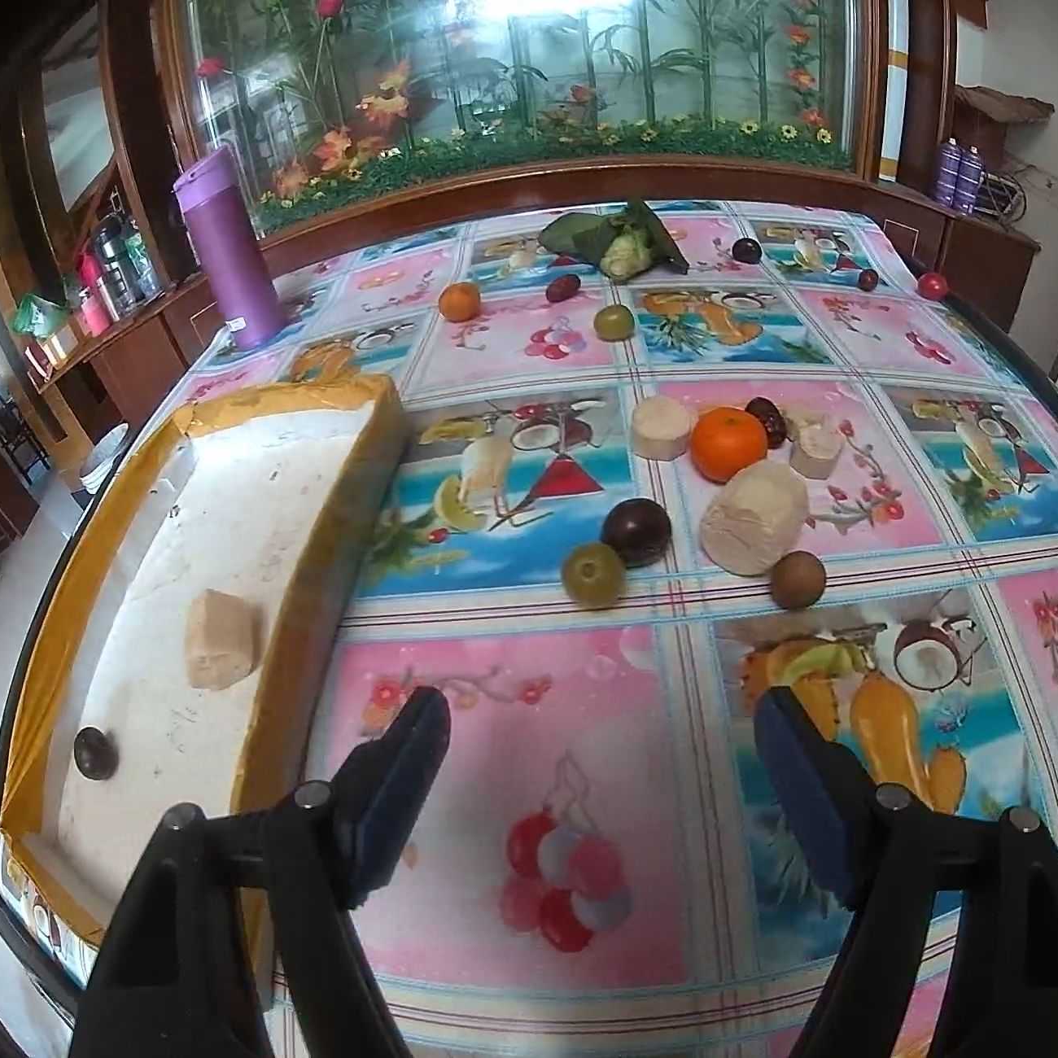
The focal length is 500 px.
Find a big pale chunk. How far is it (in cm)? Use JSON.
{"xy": [755, 518], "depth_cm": 16.8}
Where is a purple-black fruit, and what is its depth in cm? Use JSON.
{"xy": [637, 531], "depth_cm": 18.4}
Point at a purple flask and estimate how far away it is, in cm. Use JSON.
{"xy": [230, 249], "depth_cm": 30.4}
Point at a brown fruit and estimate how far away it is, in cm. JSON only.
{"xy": [797, 580], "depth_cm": 16.8}
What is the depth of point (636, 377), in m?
0.27
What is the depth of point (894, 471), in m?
0.22
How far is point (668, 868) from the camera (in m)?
0.13
